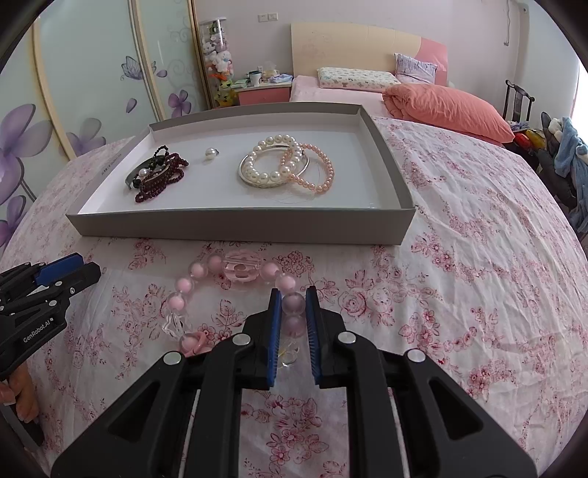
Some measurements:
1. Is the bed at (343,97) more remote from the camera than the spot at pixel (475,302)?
Yes
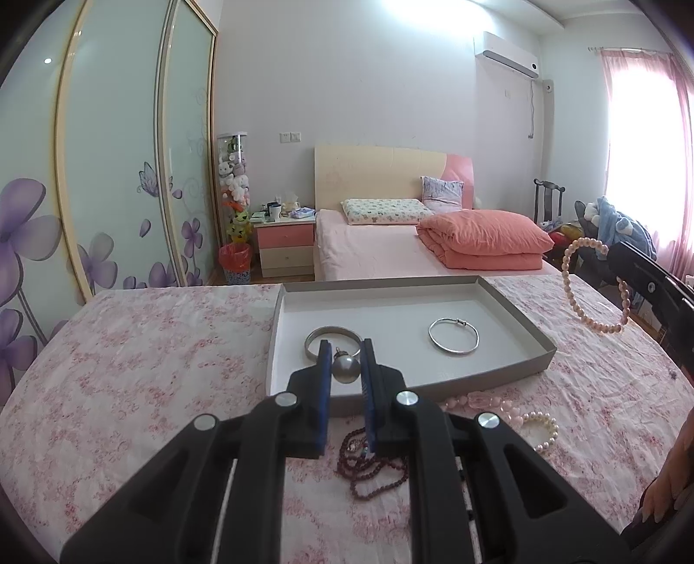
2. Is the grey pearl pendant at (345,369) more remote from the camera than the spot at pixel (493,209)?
No
